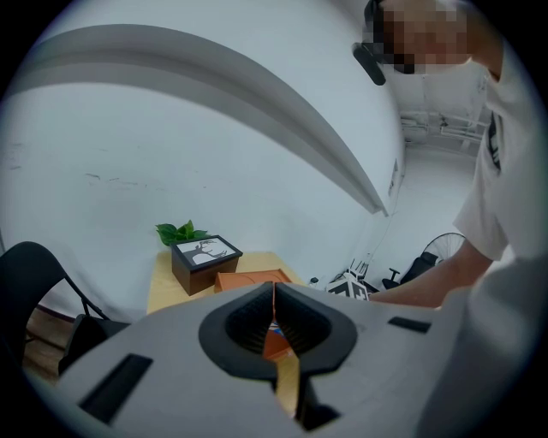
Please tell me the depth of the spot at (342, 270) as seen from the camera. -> Somewhere near 185.2 centimetres.
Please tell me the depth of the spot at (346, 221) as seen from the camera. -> Somewhere near 130.3 centimetres.
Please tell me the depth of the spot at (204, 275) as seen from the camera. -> Somewhere near 34.5 centimetres.
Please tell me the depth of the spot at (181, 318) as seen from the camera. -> Somewhere near 4.7 centimetres.
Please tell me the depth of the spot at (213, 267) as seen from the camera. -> Somewhere near 36.7 centimetres.
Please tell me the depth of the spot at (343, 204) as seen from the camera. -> Somewhere near 114.6 centimetres.
